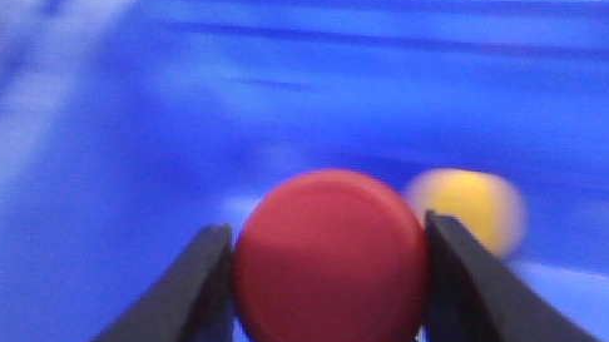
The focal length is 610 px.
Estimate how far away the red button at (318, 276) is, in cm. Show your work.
True size ≈ 3.1 cm
Edges: (234, 276), (426, 276)
Apparent size = 426 - 234 = 192 px
Distance from the camera = focal length · true size / apparent size = 610 · 3.1 / 192 = 9.8 cm
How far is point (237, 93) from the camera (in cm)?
31.6
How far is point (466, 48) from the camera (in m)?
0.22
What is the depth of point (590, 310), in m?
0.27
